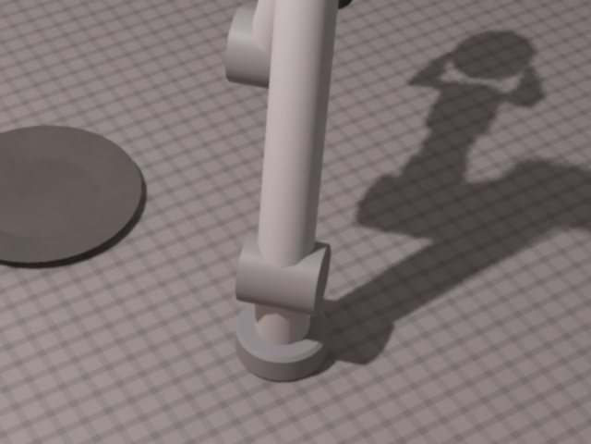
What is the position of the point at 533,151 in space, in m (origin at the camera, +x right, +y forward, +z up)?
(0.283, 1.754, 0.084)

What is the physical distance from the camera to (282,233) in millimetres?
1385

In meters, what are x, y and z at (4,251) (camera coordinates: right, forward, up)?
(-0.315, 1.590, -0.031)

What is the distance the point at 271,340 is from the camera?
147.2cm

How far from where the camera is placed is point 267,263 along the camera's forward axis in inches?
55.45

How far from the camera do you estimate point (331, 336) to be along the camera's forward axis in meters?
1.531

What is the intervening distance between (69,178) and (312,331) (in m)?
0.379

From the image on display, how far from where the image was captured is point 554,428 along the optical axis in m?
1.450

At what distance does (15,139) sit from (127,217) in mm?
194

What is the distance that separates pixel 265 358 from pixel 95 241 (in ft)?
0.854

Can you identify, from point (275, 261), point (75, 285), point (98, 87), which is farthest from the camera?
point (98, 87)

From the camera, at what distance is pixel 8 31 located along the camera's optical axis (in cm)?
189.8

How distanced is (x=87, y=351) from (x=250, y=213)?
0.266m

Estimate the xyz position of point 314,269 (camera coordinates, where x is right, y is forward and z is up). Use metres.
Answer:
(0.018, 1.402, -0.045)

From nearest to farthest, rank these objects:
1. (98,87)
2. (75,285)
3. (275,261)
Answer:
(275,261), (75,285), (98,87)

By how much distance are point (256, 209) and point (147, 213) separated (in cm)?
12.3

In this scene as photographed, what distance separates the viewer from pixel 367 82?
6.040 feet

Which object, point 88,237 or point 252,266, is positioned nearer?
point 252,266

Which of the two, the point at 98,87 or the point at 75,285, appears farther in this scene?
the point at 98,87

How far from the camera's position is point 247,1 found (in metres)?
1.961

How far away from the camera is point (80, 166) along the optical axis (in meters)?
1.706

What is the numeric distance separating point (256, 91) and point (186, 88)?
8.6 centimetres

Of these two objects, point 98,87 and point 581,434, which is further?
point 98,87
